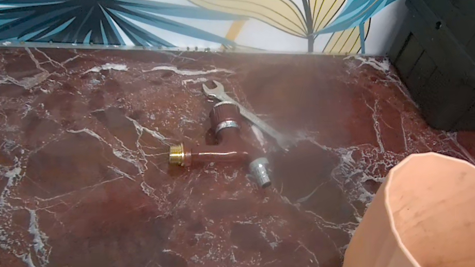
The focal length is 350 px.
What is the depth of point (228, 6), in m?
0.529
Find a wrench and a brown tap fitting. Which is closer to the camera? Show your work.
Wrench: at (276, 135), depth ~ 45.2 cm
Brown tap fitting: at (231, 151), depth ~ 39.5 cm
Compare the depths: 39.5 < 45.2
Closer to the camera: brown tap fitting
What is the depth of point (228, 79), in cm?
50.2
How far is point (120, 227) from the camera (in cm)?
33.5
